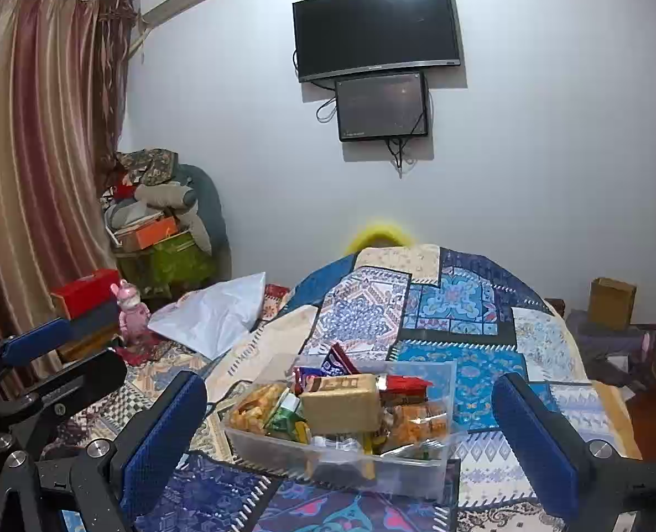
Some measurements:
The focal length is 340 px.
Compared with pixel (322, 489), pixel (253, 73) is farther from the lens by 1.2 metres.
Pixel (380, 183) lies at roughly 1.5 metres from the camera.
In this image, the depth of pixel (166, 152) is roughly 1.9 metres.
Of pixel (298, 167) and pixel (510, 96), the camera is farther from pixel (298, 167).
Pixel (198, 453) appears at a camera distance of 0.4 metres.
